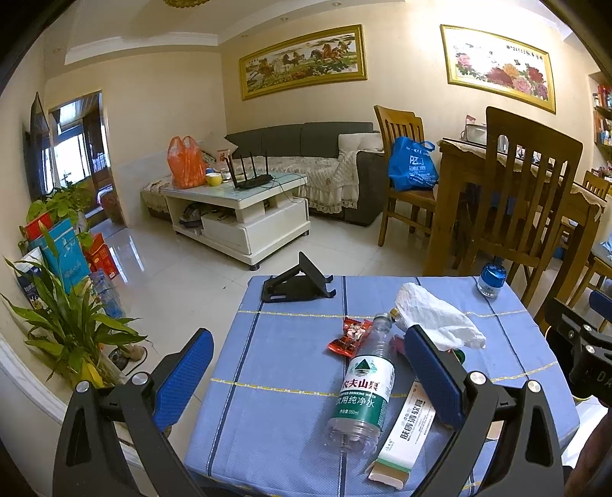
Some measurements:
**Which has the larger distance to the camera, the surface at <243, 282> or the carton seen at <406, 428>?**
The surface at <243, 282>.

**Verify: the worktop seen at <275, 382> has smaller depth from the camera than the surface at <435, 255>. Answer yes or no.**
Yes.

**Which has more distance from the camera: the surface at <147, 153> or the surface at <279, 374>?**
The surface at <147, 153>.

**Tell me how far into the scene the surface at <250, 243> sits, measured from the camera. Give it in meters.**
About 1.33 meters.

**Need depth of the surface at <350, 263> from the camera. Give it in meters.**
About 1.38 meters.

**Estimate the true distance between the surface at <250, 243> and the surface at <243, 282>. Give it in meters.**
About 0.23 meters.

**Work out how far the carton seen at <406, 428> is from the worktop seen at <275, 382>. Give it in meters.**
About 0.19 meters.

